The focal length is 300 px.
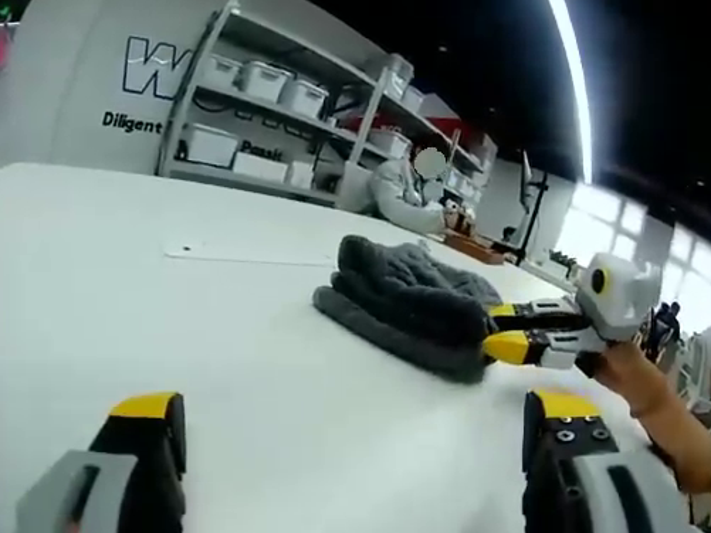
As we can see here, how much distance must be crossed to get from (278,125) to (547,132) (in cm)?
390.5

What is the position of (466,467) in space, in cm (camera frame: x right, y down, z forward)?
(6.7, 12.1, 14.3)

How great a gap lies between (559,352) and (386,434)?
173 millimetres

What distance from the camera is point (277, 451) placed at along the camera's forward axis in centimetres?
12.3

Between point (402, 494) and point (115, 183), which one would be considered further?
point (115, 183)

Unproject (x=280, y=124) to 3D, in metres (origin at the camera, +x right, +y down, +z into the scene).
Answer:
(-0.703, -1.336, 2.532)

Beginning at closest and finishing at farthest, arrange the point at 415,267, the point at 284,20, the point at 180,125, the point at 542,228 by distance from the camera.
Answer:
the point at 415,267
the point at 180,125
the point at 284,20
the point at 542,228

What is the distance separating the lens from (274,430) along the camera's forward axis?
13.6 cm

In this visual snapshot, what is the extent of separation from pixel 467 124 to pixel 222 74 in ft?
12.64

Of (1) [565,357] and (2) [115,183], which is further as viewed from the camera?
(2) [115,183]

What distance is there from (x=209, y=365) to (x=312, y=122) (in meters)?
2.23

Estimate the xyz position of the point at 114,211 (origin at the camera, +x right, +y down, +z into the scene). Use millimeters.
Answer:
(-357, -81, 333)

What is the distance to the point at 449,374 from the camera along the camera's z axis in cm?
24.8

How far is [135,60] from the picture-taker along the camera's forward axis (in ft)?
4.50

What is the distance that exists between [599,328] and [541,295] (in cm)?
85.0

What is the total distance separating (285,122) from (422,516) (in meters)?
2.87

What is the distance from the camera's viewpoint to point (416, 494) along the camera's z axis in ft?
0.39

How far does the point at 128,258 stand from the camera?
237mm

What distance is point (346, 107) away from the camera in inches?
113.40

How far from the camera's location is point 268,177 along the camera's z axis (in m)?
2.30

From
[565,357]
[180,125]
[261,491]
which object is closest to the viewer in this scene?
[261,491]

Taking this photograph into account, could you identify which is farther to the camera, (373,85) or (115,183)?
(373,85)

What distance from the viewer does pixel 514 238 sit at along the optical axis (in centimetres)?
195.6
